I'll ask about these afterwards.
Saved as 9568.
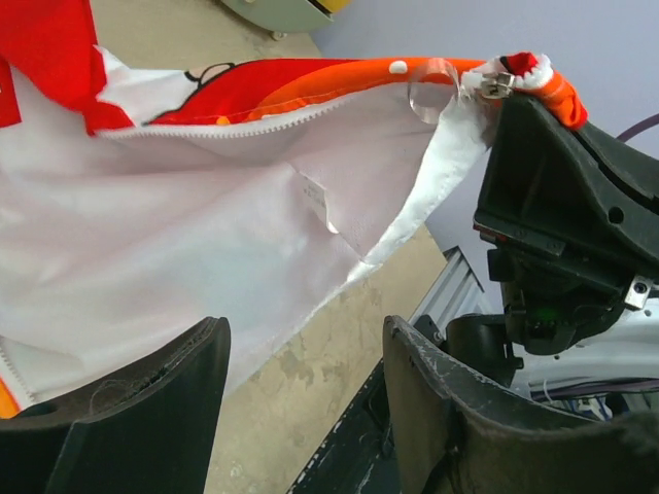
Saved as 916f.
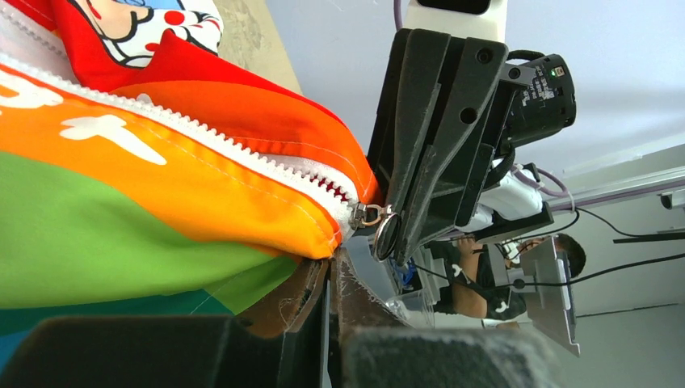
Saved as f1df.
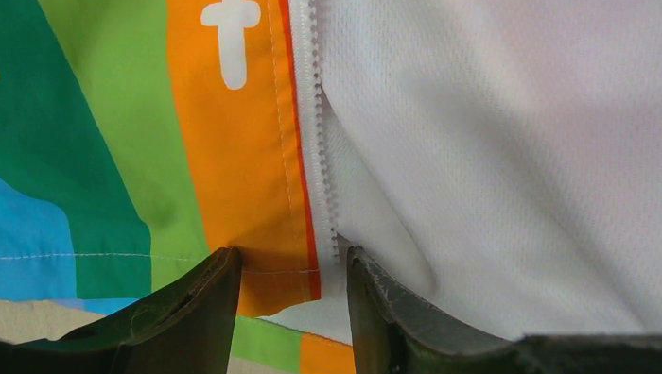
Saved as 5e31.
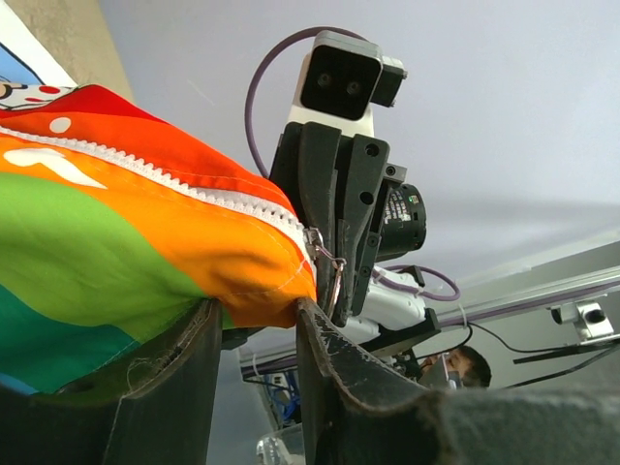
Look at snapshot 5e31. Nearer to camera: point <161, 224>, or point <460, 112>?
point <161, 224>

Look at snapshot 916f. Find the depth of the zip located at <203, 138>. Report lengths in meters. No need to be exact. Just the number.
0.12

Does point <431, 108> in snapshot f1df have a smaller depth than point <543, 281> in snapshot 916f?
Yes.

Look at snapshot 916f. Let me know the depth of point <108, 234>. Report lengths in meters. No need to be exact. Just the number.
0.11

